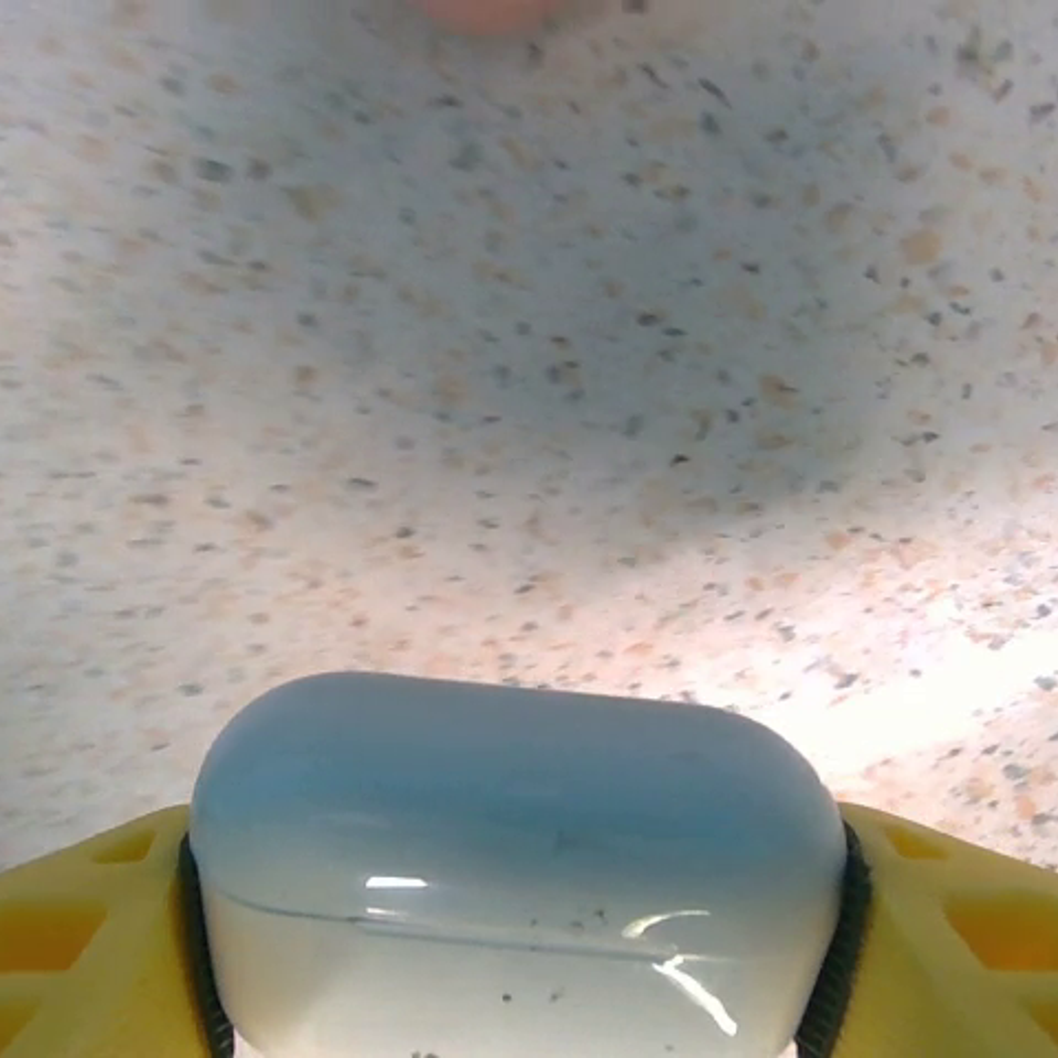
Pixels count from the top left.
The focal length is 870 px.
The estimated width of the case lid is 2.1 centimetres.
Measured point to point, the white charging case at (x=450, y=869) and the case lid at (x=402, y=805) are 0.6 centimetres apart.
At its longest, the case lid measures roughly 5.6 centimetres.
